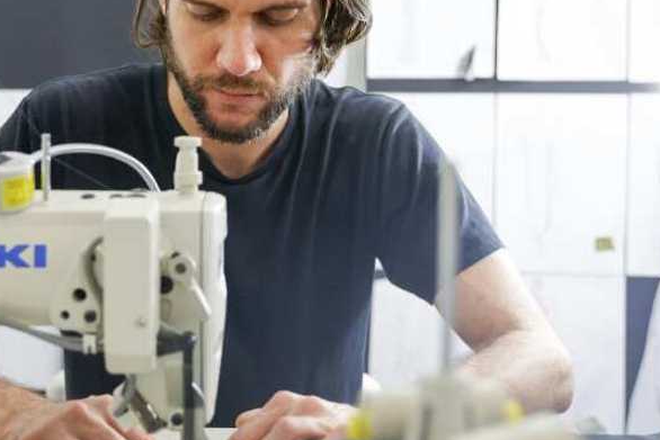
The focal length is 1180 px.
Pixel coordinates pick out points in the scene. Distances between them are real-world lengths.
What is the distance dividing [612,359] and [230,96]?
1.52 m

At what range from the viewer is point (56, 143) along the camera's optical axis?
1871 millimetres

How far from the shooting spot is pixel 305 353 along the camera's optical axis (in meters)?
1.88

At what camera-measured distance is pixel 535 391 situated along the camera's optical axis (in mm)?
1585

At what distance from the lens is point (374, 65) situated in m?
2.82

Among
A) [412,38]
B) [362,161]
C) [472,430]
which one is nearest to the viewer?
[472,430]

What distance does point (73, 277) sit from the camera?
3.74 ft

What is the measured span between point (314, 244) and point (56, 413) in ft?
2.05

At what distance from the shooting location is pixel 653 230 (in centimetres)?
286

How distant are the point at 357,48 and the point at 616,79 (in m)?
0.61

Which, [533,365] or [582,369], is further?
[582,369]

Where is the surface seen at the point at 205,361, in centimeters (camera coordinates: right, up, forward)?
(-13, -15, 124)

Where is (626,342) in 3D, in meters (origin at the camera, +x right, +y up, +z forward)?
(0.70, -0.29, 2.89)

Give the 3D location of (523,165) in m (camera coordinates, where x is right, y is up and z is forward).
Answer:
(0.46, 0.13, 2.85)

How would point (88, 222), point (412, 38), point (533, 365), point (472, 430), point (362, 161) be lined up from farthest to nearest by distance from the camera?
1. point (412, 38)
2. point (362, 161)
3. point (533, 365)
4. point (88, 222)
5. point (472, 430)

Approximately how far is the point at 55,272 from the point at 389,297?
5.78ft

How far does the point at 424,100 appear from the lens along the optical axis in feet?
9.33

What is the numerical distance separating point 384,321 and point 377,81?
574mm

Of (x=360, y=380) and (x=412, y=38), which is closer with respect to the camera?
(x=360, y=380)

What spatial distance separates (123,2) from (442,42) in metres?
0.77

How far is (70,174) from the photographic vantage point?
5.96ft

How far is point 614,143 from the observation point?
9.33 ft

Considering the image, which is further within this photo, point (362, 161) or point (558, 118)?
point (558, 118)
